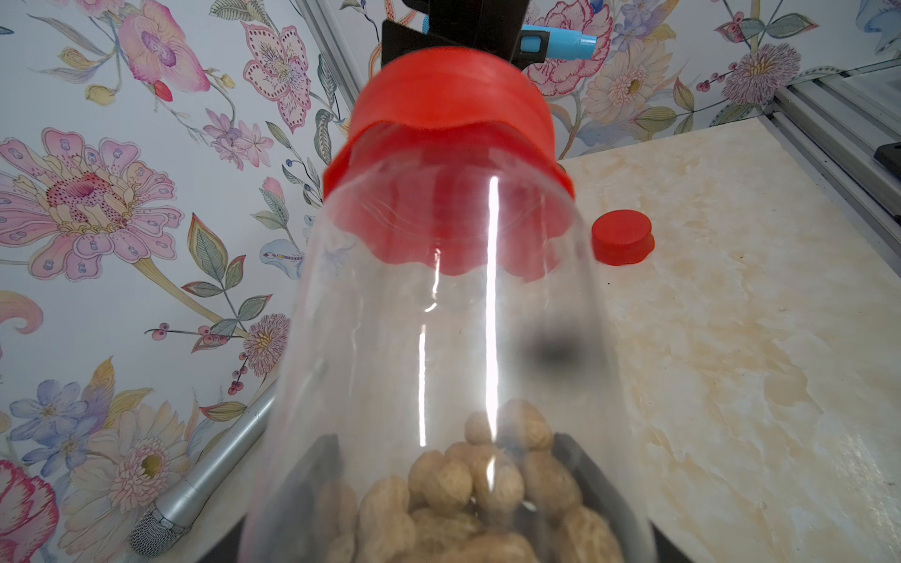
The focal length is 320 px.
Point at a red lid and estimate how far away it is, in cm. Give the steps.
Pixel: (621, 229)
Edge pixels: (619, 209), (626, 263)
Size in pixels = √((626 − 619)² + (263 − 209)²) = 54 px
Physical size ≈ 6.9 cm
Distance = focal length × physical size / size in pixels = 320 × 6.9 / 54 = 40.9 cm
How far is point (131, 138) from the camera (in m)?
0.360
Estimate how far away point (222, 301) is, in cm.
43.2
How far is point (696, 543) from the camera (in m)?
0.212
